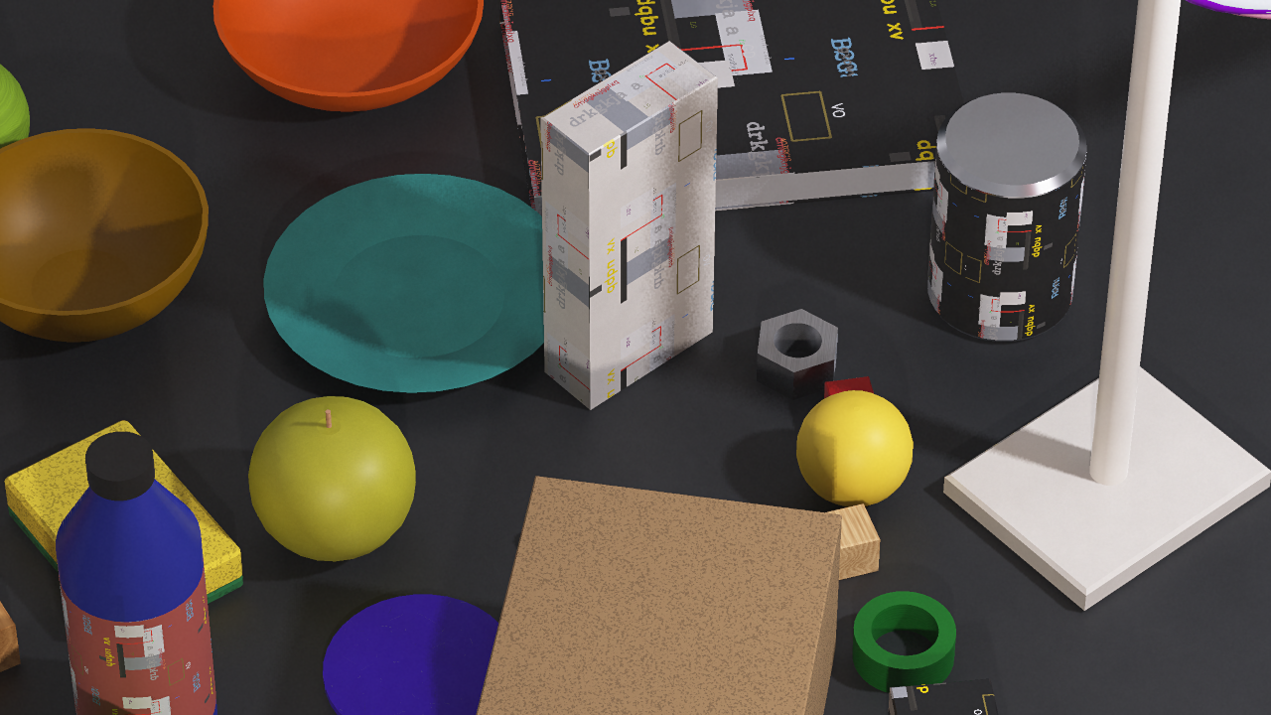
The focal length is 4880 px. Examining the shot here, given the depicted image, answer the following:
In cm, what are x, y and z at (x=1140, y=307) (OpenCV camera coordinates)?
(23.7, -2.4, 228.7)

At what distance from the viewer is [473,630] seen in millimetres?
2324

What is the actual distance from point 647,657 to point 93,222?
47.2 centimetres

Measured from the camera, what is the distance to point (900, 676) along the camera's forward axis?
7.521ft

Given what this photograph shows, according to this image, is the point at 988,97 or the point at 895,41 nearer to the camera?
the point at 988,97

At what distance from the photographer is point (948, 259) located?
243.5cm

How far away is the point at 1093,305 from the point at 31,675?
1.885 feet

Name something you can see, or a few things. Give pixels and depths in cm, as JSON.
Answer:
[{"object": "nut", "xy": [796, 339], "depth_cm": 245.1}, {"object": "ball", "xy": [854, 448], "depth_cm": 234.4}]

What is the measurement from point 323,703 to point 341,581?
0.251 feet

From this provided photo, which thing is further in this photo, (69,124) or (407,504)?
(69,124)

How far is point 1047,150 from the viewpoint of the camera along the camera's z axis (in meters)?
2.400

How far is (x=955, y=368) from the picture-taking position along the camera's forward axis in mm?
2449

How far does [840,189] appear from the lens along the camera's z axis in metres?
2.530

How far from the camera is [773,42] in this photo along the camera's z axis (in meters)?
2.583

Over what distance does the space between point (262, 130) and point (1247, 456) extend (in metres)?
0.553

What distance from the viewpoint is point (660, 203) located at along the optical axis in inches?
93.15

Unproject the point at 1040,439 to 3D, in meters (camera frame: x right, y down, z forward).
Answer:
(0.199, 0.040, 2.395)

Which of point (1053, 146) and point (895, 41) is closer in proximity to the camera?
point (1053, 146)
